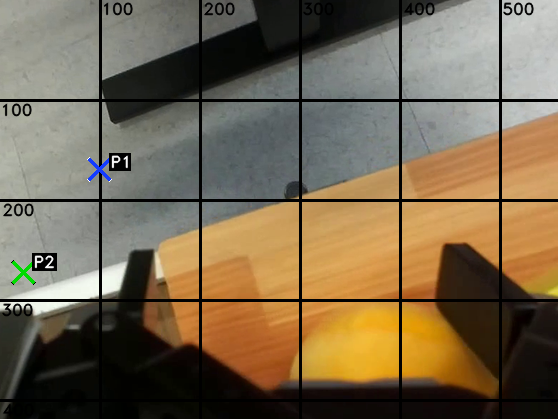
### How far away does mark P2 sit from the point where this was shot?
806 mm

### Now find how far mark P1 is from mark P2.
210 mm

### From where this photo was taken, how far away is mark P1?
810 mm

